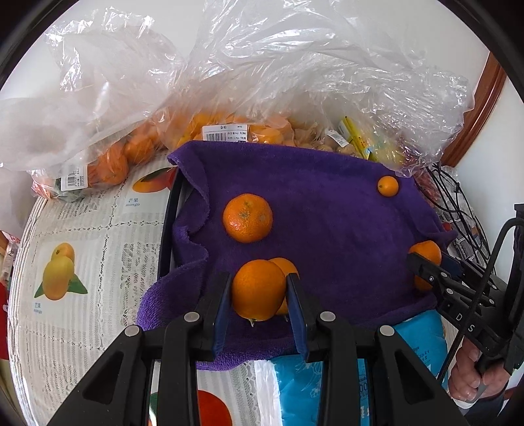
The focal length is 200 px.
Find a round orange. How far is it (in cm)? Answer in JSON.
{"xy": [248, 215], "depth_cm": 16.0}
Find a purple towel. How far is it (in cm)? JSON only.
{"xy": [346, 237], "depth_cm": 20.3}
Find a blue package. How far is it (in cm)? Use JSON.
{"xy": [299, 379], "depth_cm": 7.7}
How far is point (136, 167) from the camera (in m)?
0.218
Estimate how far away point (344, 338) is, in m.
0.063
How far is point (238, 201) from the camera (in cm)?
16.5
